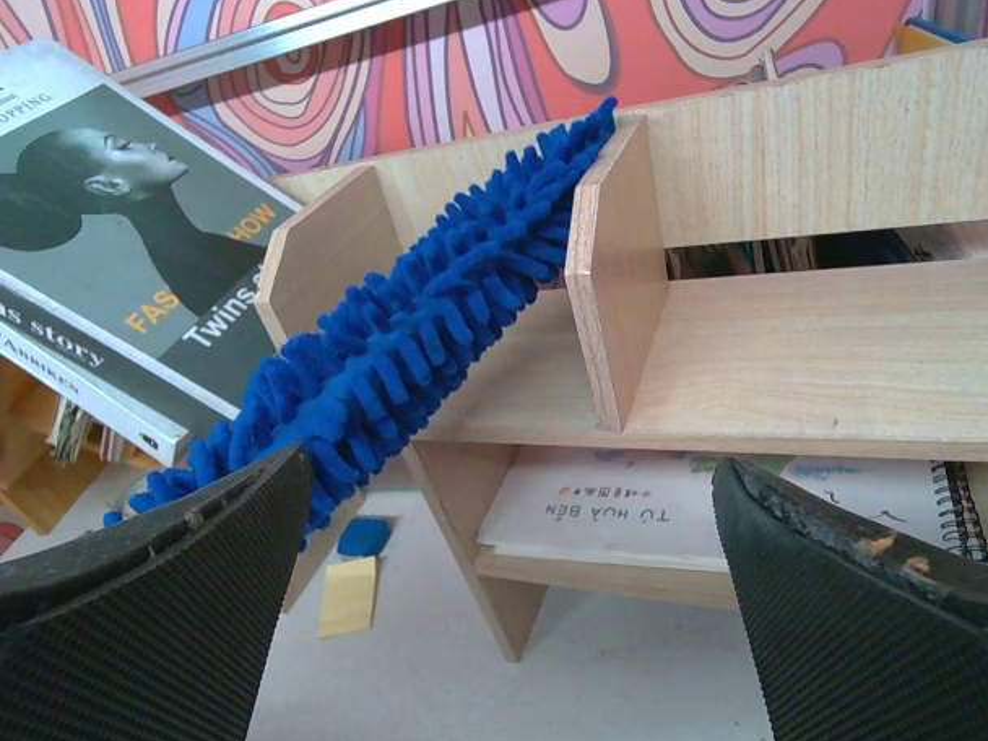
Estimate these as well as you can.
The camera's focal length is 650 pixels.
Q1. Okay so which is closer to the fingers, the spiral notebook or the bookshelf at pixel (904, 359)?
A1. The bookshelf.

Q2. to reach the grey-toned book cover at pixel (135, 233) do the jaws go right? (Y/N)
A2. N.

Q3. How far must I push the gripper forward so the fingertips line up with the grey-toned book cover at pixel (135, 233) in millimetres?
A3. Around 234mm.

